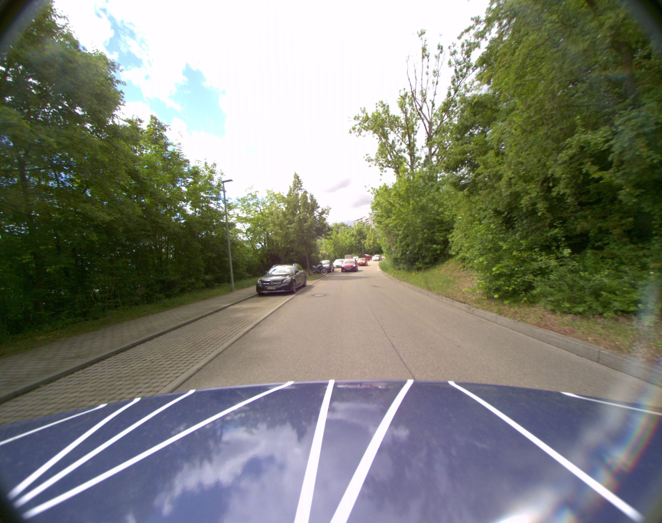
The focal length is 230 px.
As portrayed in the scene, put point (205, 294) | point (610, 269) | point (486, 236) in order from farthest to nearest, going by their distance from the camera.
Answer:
point (205, 294) → point (486, 236) → point (610, 269)

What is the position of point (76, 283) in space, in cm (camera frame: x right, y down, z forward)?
(-804, 59, 731)

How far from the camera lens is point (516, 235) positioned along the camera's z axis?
20.1ft

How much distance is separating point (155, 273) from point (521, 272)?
14696 mm

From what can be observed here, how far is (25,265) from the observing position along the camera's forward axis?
5.95 meters

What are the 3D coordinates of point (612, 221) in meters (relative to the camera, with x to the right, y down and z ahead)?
(5.36, -0.81, 4.45)

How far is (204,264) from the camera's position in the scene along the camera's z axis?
14082 mm

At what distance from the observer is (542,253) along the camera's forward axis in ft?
18.0

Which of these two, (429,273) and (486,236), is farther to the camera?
(429,273)

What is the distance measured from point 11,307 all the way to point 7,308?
0.06 metres

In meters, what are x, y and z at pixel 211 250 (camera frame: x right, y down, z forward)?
(-7.45, -0.83, 14.39)

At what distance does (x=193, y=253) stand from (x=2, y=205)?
25.8 ft

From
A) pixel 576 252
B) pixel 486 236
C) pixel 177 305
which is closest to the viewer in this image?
pixel 576 252

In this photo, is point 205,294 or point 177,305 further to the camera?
point 205,294

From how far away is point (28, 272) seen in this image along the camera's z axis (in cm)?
690

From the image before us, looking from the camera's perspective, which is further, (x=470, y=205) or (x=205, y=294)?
(x=205, y=294)

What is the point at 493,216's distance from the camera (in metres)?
6.77

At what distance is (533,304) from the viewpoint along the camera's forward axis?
537cm

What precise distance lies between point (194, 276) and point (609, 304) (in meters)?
15.4

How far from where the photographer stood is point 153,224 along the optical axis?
866cm

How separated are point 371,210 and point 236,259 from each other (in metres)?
11.3

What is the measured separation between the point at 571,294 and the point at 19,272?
13451mm

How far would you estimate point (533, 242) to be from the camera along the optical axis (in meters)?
5.23
